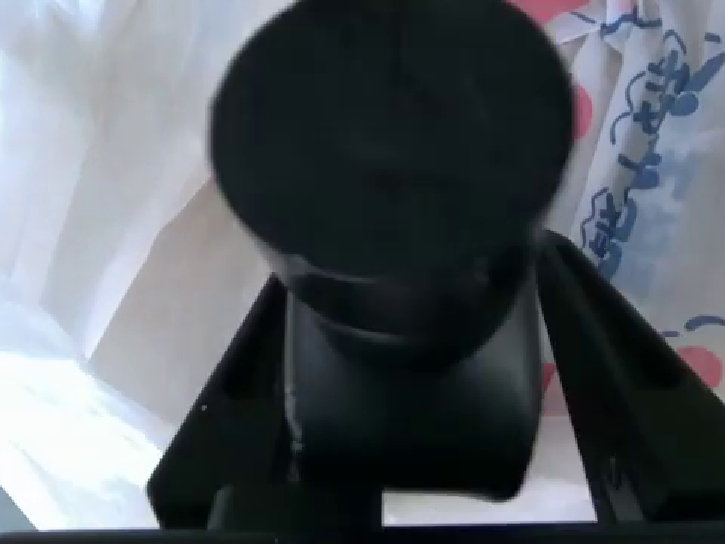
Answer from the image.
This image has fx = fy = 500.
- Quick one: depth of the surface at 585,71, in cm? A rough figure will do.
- 17 centimeters
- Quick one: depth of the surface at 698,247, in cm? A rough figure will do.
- 14 centimeters
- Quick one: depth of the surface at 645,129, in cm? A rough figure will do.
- 16 centimeters
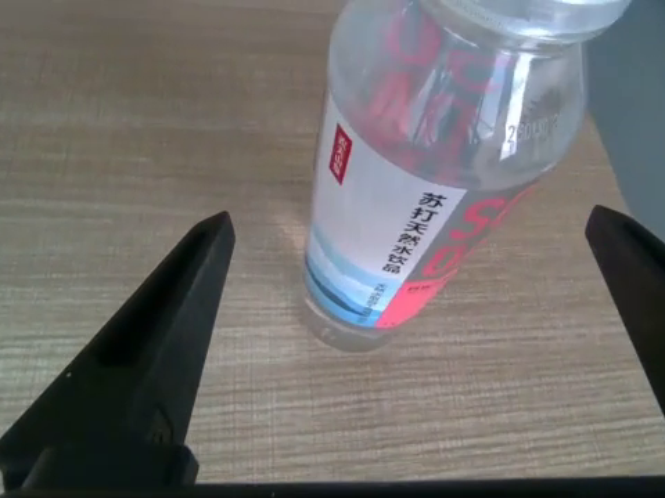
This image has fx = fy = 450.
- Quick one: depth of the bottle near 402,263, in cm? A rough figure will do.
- 12 centimeters
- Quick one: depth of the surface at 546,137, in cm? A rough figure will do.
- 9 centimeters
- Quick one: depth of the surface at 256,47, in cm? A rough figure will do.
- 28 centimeters
